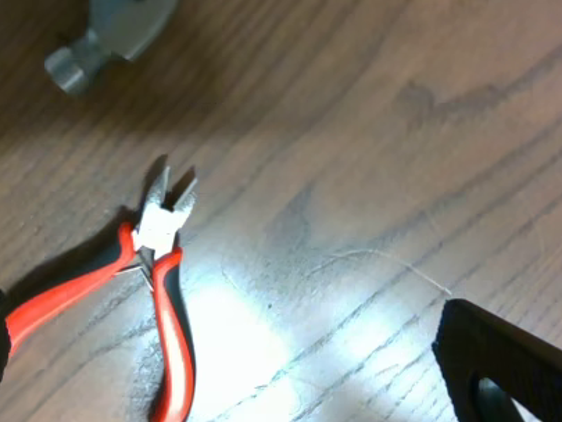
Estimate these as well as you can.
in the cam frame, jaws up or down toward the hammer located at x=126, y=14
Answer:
up
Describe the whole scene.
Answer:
A pair of cutting pliers with red and black handles lies open on a brown wood-grain surface, with a metal hammer head partly in view at the top left. Bright light reflects off the lower part of the surface, which has some scratches. Dark parts, probably the gripper's fingers, show at the left and lower right edges.
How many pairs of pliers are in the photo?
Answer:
There is one pair of pliers.
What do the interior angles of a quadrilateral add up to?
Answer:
They add up to 360 degrees.
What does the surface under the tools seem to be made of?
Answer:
It seems to be made of wood, or something with a wood-grain finish.
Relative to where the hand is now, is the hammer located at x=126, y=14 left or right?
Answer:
left
